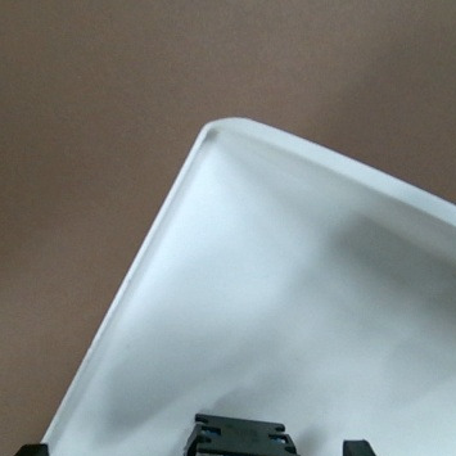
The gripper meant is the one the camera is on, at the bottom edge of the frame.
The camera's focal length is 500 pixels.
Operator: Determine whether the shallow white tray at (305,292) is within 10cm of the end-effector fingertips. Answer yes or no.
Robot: yes
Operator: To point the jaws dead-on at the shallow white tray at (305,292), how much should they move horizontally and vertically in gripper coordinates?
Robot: right by 3.7cm, up by 5.0cm
